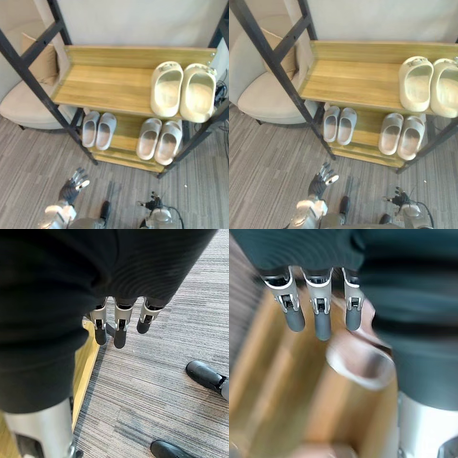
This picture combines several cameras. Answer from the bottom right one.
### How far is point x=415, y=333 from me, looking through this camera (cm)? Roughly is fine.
In camera coordinates, point x=415, y=333 has a depth of 7 cm.

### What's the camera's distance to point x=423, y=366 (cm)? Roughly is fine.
Along the camera's viewing axis, point x=423, y=366 is 7 cm out.

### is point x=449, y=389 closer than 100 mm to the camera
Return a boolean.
True

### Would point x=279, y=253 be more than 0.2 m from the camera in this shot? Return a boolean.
False

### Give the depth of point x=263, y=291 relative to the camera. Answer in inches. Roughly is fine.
From the viewpoint of this photo, point x=263, y=291 is 29 in away.

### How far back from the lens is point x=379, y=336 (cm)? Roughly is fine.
The distance from the camera to point x=379, y=336 is 8 cm.

